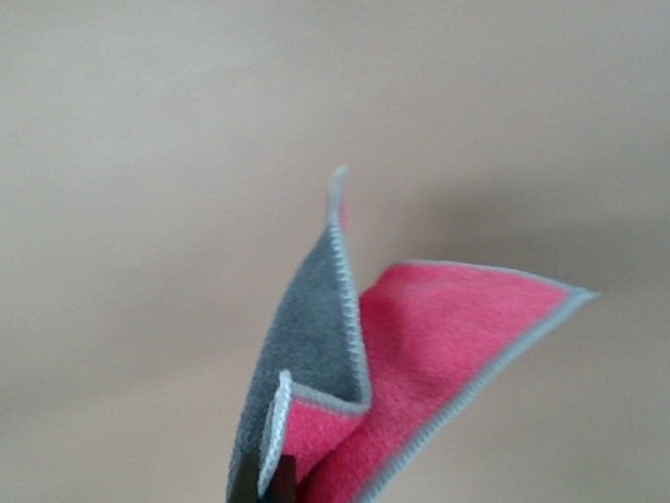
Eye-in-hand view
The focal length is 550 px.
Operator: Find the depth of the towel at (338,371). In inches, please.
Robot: 7.0 inches
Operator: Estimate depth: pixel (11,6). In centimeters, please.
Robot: 49.6 centimeters
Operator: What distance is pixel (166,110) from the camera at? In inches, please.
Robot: 20.2 inches
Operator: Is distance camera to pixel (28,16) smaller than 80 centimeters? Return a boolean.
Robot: true
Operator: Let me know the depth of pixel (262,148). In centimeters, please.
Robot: 51.8 centimeters
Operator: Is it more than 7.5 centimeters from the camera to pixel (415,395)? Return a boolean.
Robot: true
